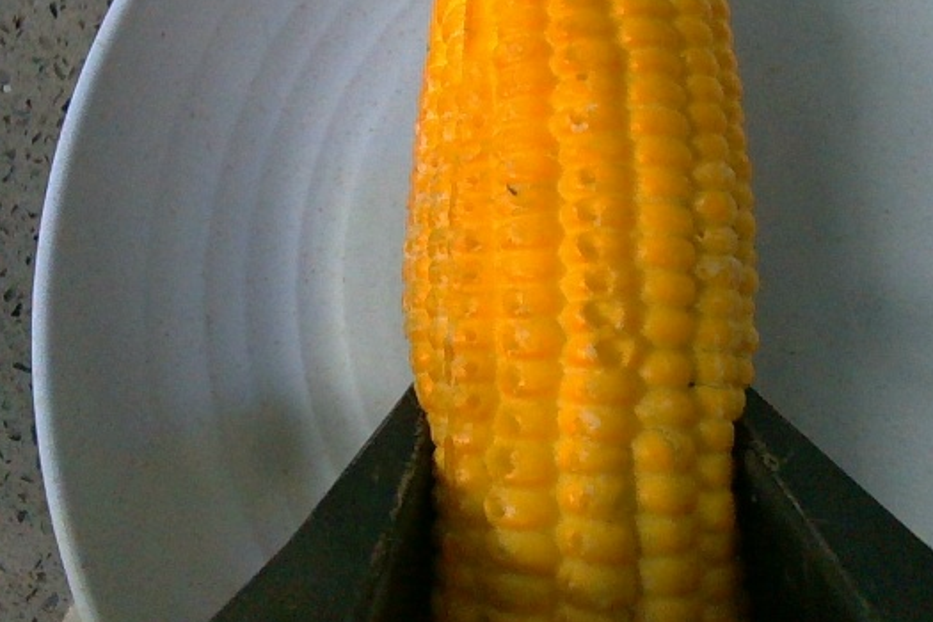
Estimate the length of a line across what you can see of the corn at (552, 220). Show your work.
Actual span: about 4.4 cm
Edges: (407, 220), (752, 220)
Apparent span = 752 - 407 = 345 px
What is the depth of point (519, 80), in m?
0.087
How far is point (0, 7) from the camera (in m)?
0.141
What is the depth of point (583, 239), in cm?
7.9
